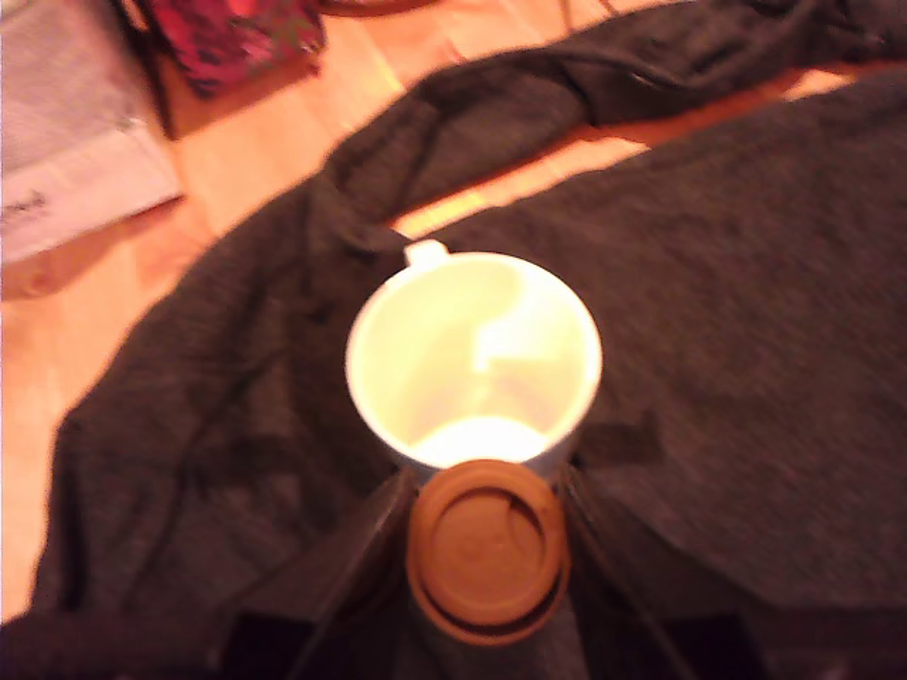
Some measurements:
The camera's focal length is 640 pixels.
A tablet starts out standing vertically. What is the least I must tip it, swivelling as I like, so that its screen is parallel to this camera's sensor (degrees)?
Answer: 58 degrees.
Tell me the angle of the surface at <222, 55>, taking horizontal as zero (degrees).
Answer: 88 degrees.
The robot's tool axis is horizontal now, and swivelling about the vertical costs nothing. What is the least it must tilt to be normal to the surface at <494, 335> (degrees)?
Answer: 14 degrees.
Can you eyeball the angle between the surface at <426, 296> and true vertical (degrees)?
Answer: 14 degrees.
